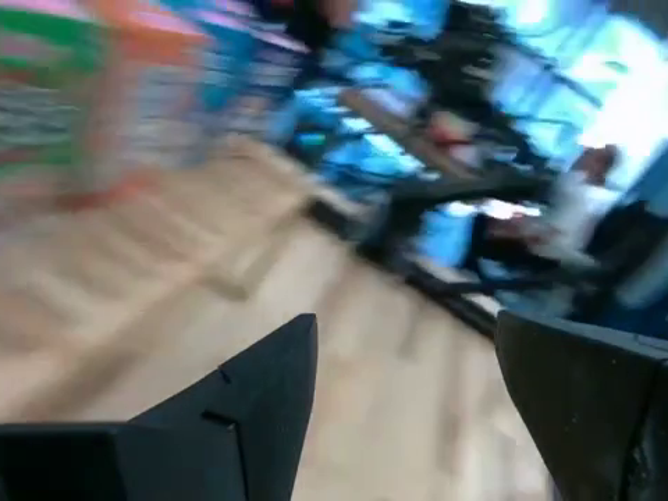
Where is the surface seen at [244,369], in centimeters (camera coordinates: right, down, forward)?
(-1.5, 2.0, 7.5)

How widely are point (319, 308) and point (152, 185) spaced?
331 millimetres

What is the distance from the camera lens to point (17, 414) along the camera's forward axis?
18.5 centimetres

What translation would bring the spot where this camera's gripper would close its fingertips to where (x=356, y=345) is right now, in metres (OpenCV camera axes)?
(0.014, 0.108, 0.495)

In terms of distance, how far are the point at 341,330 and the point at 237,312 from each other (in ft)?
0.486

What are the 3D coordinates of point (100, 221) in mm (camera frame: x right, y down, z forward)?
(-143, -18, 286)

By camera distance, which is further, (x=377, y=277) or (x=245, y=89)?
(x=377, y=277)

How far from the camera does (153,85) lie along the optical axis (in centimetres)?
26.4

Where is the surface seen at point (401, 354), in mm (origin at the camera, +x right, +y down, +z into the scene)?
(97, 148, 636)

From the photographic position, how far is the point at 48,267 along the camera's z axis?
0.794ft

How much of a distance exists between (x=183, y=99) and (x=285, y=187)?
6.51 inches

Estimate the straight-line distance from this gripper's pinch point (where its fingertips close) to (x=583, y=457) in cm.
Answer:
4.7

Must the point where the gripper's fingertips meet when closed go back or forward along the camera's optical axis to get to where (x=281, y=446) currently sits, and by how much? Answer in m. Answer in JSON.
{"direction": "back", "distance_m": 0.032}

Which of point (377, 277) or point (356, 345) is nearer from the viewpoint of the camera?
point (356, 345)

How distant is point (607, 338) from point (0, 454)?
82 mm

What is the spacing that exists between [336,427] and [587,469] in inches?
17.47

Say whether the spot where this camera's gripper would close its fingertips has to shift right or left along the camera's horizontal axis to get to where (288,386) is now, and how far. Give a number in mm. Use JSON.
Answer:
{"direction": "left", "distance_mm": 26}

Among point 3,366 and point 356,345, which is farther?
point 356,345

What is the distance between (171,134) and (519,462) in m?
0.572

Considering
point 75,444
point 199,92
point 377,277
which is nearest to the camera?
point 75,444

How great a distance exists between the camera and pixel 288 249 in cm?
70.2

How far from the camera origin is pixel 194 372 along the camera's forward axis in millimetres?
449

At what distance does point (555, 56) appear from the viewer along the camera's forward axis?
2.740m

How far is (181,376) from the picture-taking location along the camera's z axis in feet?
1.442

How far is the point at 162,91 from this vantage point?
274 mm

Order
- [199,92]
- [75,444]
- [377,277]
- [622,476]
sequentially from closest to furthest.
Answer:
[75,444] < [622,476] < [199,92] < [377,277]

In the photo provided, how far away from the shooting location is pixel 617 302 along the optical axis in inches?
28.74
